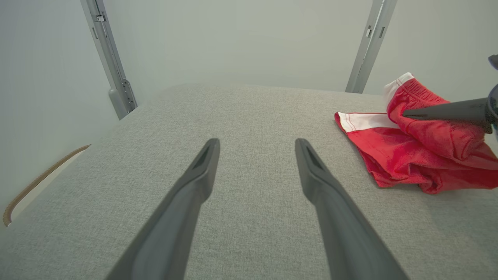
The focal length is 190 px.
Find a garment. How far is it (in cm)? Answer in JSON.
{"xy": [388, 155], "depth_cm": 23.9}
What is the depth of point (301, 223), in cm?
20.1
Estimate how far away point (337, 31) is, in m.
0.67
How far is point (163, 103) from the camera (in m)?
0.42
